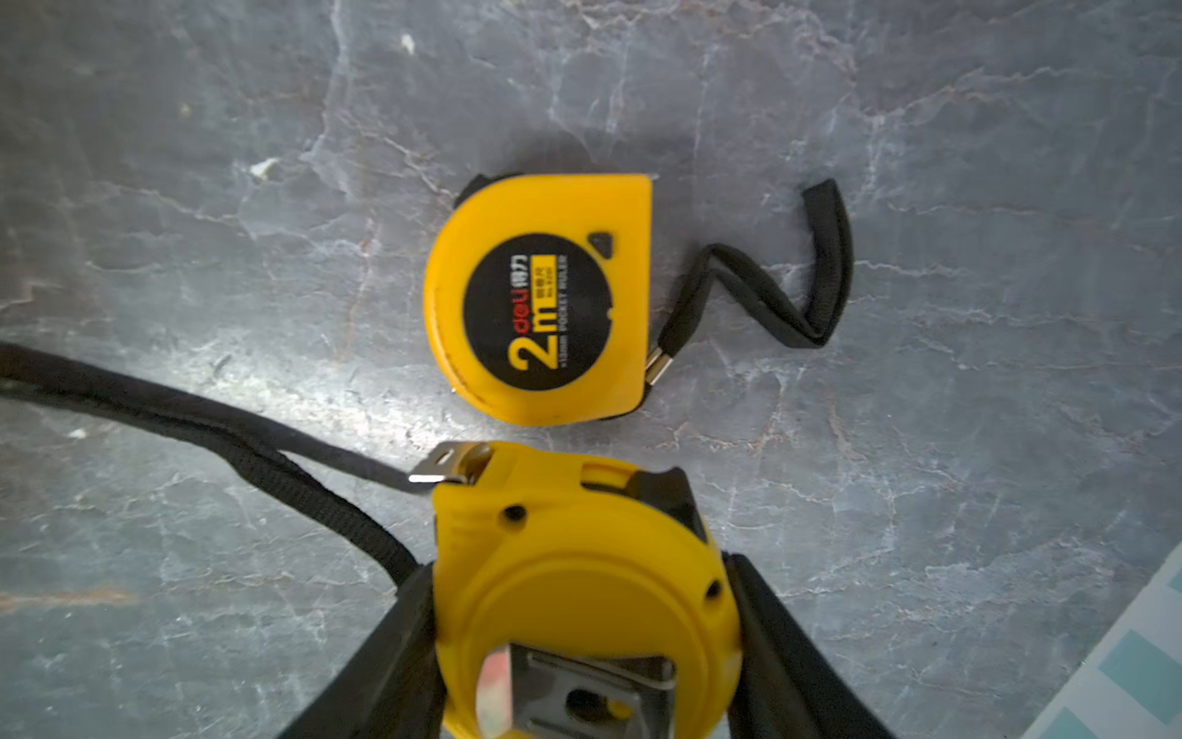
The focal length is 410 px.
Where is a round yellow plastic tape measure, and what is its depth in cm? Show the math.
Pixel: (535, 286)
Opposite edges: (424, 299), (647, 299)
Size in the image = 647 - 424 = 223 px
Real size ≈ 5.3 cm
Depth = focal length · real size / size in the image = 410 · 5.3 / 223 = 9.7 cm
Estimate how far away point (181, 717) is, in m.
0.16
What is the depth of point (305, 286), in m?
0.12
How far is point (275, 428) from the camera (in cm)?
12.8
